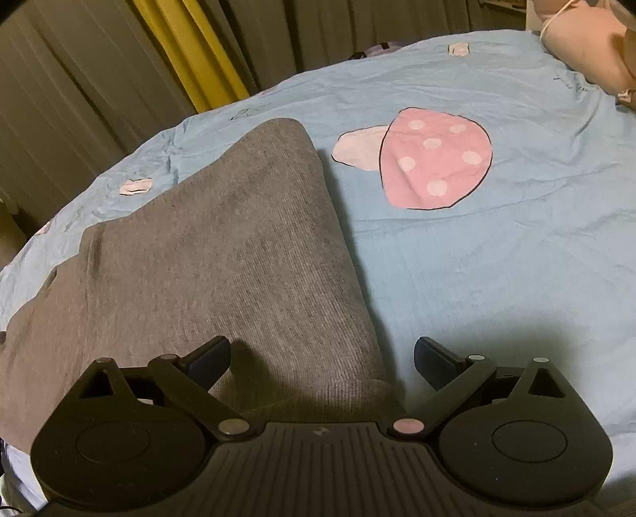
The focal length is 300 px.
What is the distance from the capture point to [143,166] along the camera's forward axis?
417 mm

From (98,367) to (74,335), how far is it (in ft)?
0.673

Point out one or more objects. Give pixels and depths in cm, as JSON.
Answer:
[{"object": "pale blue sheet", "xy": [497, 278], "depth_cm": 15.7}]

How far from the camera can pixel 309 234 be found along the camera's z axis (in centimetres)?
16.6

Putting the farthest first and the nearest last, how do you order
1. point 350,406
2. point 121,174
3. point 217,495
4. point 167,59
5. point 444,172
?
point 167,59
point 121,174
point 444,172
point 350,406
point 217,495

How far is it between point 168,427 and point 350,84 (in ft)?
1.415

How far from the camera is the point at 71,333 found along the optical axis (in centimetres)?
19.9

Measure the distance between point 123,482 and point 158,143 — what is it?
1.936 ft

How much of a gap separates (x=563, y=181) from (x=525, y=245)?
0.082 m

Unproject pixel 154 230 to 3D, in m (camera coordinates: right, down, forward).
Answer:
(-0.144, -0.036, 0.223)

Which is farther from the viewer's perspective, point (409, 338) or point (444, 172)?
point (444, 172)

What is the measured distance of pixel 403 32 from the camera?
0.837 m

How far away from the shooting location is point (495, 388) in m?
0.079

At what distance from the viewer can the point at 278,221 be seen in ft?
0.578

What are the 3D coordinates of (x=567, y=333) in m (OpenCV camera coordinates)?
(0.140, 0.034, 0.123)

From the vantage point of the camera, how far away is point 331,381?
0.405ft

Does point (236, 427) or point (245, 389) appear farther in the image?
point (245, 389)

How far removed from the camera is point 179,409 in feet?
0.206
